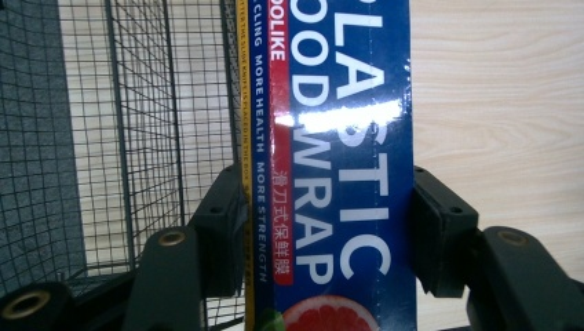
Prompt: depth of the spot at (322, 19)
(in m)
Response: 0.081

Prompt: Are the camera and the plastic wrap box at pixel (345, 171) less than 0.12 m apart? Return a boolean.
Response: True

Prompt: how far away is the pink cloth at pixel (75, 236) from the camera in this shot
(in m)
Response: Not in view.

